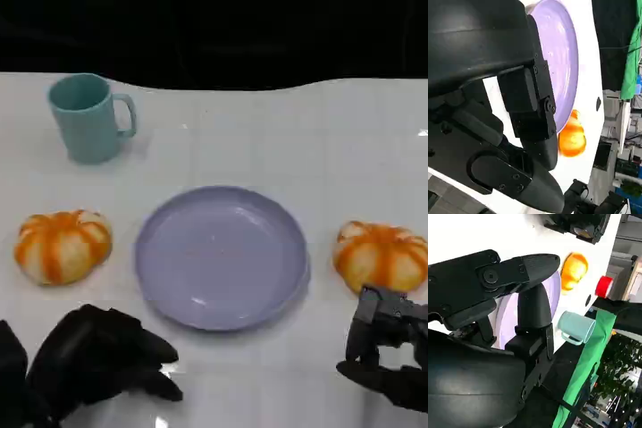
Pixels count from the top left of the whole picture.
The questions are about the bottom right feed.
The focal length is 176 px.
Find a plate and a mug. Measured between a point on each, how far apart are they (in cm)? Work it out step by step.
Plate: at (502, 321), depth ≈ 27.5 cm
Mug: at (576, 328), depth ≈ 52.3 cm
Offset in the image plane ≈ 18.5 cm
Depth offset = 52.3 - 27.5 = 24.8 cm
Distance = √(offset in the image plane² + depth offset²) = √(18.5² + 24.8²) = 30.9 cm
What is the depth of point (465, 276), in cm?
7.2
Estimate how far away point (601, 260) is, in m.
0.67
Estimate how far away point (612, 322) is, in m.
1.15
